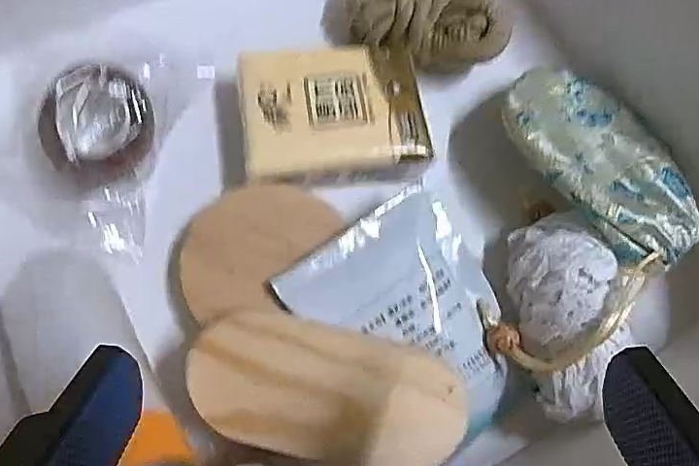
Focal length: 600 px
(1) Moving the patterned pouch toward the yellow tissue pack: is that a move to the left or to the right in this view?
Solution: Left.
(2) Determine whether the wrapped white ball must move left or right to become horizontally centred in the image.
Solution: Left.
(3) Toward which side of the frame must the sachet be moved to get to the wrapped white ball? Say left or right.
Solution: Right.
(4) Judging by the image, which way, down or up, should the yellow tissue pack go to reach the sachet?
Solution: Down.
